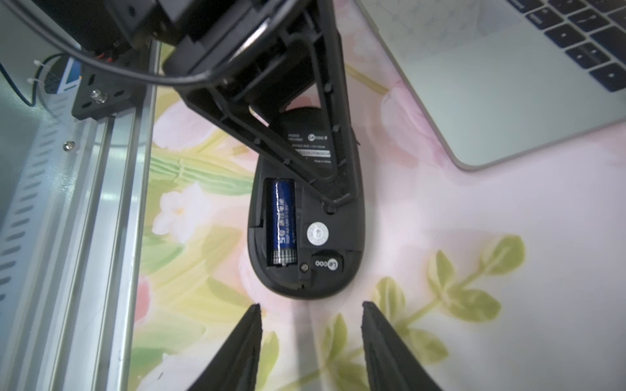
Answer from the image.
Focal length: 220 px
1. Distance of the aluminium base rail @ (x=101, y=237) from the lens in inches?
about 6.6 in
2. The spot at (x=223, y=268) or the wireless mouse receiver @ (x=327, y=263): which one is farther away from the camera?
the spot at (x=223, y=268)
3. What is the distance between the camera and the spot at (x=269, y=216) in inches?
about 4.5 in
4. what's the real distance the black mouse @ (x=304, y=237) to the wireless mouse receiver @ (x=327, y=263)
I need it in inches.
about 0.6 in
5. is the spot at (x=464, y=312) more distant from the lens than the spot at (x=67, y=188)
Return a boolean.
false
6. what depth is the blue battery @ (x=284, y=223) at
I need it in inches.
about 4.4 in
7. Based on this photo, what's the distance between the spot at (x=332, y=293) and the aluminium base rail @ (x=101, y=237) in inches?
about 7.1 in
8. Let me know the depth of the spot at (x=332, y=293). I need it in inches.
about 4.3 in
